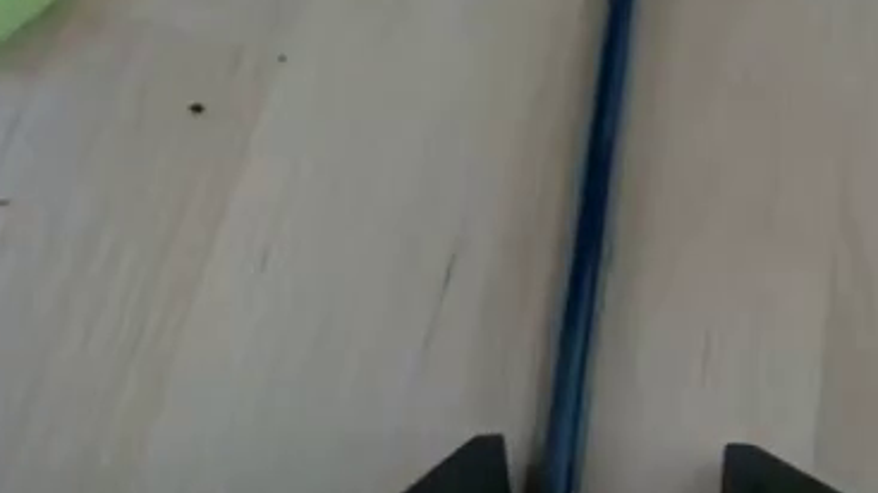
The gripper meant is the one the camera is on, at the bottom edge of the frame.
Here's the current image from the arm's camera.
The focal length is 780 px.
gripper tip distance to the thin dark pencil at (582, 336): 2.2 centimeters
